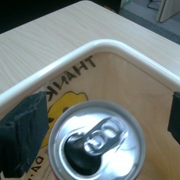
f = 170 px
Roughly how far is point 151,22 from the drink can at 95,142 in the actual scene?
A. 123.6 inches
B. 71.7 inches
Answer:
B. 71.7 inches
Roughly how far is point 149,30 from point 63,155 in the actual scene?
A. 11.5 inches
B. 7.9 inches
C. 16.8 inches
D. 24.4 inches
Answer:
C. 16.8 inches
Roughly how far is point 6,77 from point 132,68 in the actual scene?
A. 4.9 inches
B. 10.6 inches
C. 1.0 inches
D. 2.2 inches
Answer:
B. 10.6 inches
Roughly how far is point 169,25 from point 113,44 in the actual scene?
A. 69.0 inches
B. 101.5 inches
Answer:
A. 69.0 inches
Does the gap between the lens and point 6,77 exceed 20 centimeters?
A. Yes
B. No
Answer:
A. Yes
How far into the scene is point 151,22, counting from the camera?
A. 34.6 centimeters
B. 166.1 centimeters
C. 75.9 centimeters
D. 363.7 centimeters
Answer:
B. 166.1 centimeters
